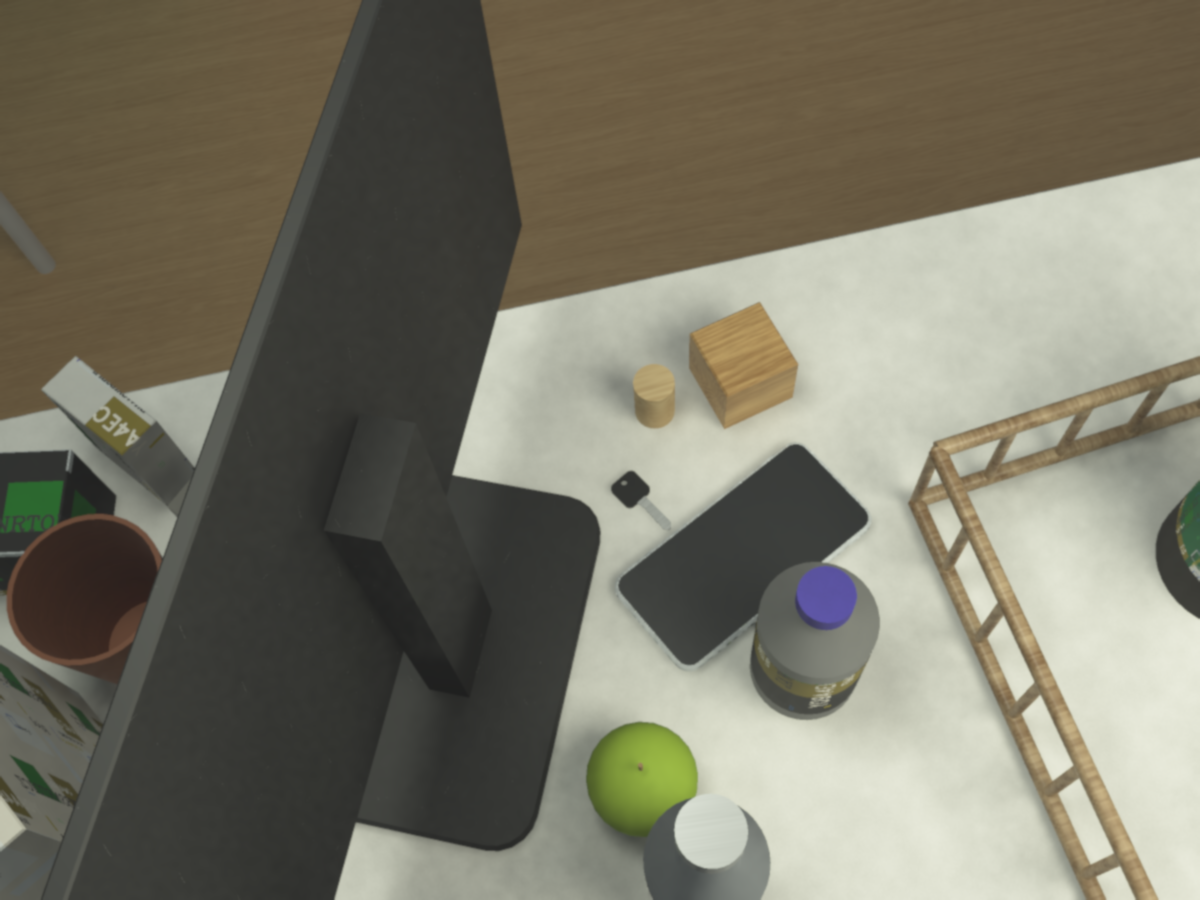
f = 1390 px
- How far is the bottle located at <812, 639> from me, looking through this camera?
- 0.716 metres
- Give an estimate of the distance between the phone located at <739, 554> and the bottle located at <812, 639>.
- 0.142 metres
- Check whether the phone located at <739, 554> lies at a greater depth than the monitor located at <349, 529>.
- yes
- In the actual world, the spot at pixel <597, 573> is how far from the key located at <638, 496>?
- 0.056 metres
